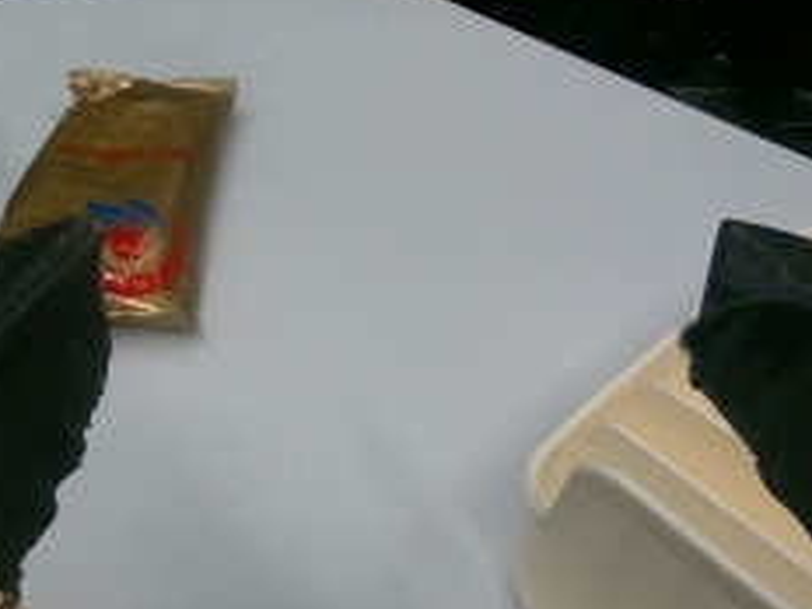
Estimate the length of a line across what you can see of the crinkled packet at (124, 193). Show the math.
Physical size ~ 8.5 cm
Endpoints: (25, 176), (204, 207)
Apparent size = sqrt((204 - 25)**2 + (207 - 176)**2) = 182 px
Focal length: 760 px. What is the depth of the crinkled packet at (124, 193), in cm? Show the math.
Distance = focal length * physical size / apparent size = 760 * 8.5 / 182 = 35.5 cm
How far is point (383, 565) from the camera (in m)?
0.24
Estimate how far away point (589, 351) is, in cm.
32.6
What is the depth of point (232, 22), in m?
0.58
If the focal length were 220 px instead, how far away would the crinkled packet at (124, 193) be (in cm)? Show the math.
Distance = focal length * physical size / apparent size = 220 * 8.5 / 182 = 10.3 cm
